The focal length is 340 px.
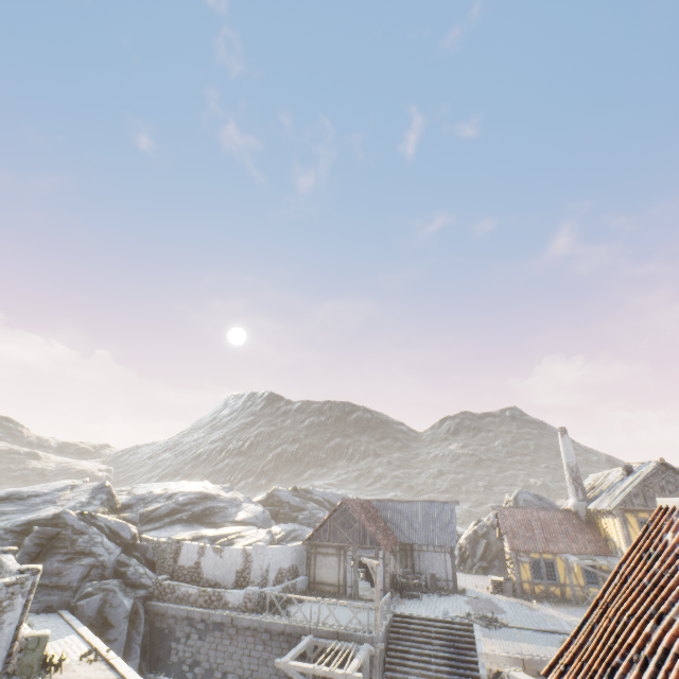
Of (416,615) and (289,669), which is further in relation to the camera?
(416,615)

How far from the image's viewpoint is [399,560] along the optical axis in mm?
26641

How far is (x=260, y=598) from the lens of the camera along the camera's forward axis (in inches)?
761

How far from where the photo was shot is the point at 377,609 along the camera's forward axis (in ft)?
54.9

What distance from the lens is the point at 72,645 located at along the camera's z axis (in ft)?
46.2

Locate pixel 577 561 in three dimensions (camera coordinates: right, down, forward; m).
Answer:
(15.17, 14.16, 21.62)

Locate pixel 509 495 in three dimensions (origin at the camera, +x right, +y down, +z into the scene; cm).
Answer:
(1785, 1641, 3559)

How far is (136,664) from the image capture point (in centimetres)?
1759

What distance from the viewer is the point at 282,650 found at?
17.2m

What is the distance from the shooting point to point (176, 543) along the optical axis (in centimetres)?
2223

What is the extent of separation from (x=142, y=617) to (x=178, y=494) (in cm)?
1561

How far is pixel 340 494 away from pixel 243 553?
2718 centimetres

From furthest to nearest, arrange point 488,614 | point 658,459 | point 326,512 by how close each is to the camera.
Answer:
point 326,512, point 658,459, point 488,614

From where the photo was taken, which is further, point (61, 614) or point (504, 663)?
point (61, 614)

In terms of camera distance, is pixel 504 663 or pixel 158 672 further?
pixel 158 672

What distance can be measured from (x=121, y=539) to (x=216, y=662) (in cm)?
991

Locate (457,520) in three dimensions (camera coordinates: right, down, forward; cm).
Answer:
(2258, 3453, 6481)

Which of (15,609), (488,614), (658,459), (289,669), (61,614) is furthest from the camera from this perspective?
(658,459)

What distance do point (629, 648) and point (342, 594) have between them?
21560 millimetres

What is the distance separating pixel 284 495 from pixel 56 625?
28111 mm

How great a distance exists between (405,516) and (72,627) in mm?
22195

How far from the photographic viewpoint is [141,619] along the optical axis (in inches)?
754

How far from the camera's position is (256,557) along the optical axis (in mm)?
20562
